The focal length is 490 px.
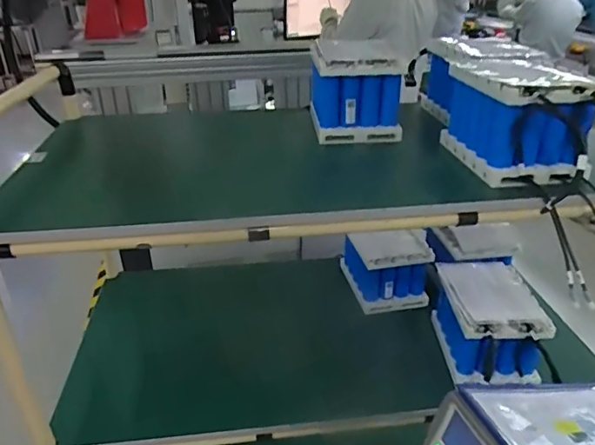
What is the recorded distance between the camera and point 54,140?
3.554ft

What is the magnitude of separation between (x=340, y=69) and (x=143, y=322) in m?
0.941

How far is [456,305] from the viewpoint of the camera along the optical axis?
1.063 metres

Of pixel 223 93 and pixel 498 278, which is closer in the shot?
pixel 498 278

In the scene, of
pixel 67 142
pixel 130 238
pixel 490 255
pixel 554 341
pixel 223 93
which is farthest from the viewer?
pixel 223 93

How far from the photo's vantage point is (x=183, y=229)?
0.733 metres

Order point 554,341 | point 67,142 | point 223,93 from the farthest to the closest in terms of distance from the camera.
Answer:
point 223,93 > point 67,142 > point 554,341

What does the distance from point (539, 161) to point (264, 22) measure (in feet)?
5.474

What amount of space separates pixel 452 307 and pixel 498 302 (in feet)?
0.329

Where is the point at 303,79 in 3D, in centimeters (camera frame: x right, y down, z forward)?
(1.6, -41.4, 142.3)

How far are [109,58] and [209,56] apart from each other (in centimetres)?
27.3

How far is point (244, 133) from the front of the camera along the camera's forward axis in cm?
127.0

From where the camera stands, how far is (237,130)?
1261mm

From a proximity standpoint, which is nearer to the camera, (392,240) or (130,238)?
(130,238)

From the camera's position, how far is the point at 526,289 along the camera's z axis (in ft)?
3.463

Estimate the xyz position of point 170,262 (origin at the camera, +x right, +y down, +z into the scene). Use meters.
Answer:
(-0.373, 0.116, 1.440)

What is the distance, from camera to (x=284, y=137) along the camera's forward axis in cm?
130.4

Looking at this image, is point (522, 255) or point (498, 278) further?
point (522, 255)

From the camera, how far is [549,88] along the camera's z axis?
2.419ft

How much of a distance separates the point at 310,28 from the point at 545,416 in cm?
199.4

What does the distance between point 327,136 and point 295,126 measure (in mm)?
298

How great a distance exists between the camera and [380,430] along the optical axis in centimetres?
109.9

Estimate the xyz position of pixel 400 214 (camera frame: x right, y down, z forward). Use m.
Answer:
(0.158, -0.013, 0.756)
